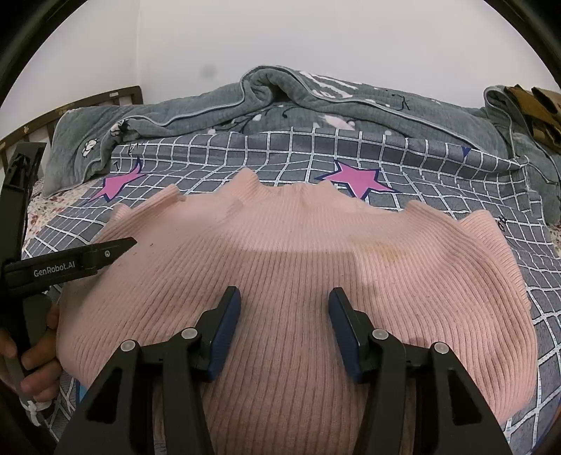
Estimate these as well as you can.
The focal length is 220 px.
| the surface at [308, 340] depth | 4 inches |
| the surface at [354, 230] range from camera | 7 inches |
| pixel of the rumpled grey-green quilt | [315, 112] |
